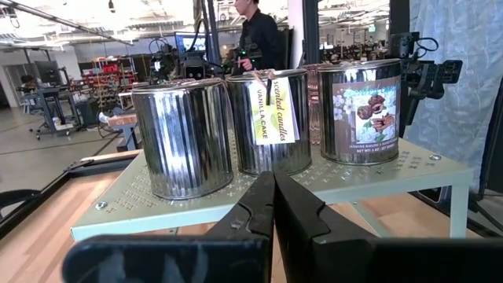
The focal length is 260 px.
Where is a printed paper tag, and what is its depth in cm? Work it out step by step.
Pixel: (275, 121)
Opposite edges: (252, 115), (293, 109)
Span in the image = sqrt((293 - 252)^2 + (115 - 109)^2) = 41 px
Real span ≈ 3.5 cm
Distance = focal length * real span / span in the image = 260 * 3.5 / 41 = 22.2 cm
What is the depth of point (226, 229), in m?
0.060
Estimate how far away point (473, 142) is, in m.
2.282
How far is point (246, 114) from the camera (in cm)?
22.6
